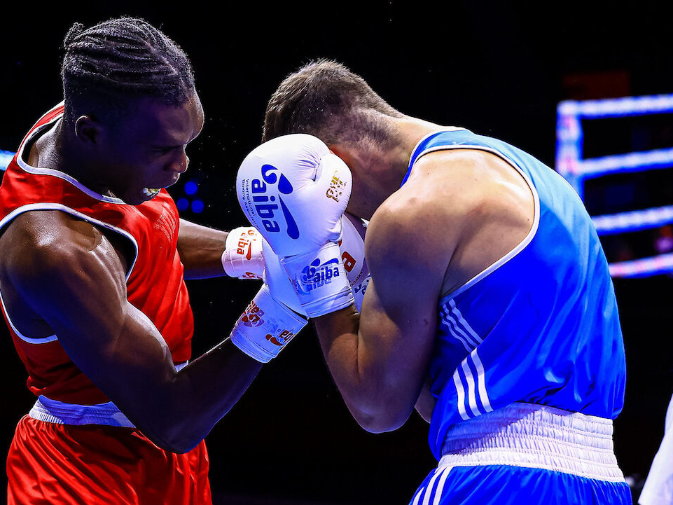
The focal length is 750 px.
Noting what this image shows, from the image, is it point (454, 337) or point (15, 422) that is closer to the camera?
point (454, 337)

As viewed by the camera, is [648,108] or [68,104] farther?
[648,108]

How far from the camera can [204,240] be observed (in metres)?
2.58

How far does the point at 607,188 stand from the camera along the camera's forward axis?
5.82m

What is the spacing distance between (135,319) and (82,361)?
0.52 ft

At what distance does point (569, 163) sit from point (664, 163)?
741 mm

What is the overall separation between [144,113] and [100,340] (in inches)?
22.5

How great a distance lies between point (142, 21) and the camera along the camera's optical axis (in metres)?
2.04

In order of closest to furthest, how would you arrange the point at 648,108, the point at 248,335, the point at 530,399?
the point at 530,399 → the point at 248,335 → the point at 648,108

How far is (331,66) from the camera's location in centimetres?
207

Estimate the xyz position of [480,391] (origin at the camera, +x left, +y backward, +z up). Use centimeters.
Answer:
(-29, -154, -28)

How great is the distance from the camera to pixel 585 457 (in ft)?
5.18

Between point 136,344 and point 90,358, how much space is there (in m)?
0.11

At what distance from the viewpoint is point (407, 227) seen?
4.99 ft

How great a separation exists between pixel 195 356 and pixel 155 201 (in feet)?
14.7

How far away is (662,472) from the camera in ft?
10.7

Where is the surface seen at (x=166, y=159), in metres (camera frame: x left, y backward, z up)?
(0.45, -1.96, 0.25)

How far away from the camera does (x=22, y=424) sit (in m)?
2.07

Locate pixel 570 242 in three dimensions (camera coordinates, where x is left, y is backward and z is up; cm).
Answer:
(-50, -164, 2)

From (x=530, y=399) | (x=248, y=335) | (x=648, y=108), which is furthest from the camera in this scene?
(x=648, y=108)

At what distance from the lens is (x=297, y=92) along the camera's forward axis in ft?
6.57

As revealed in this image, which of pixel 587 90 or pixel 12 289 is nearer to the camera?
pixel 12 289

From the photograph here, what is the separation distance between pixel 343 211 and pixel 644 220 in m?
4.56
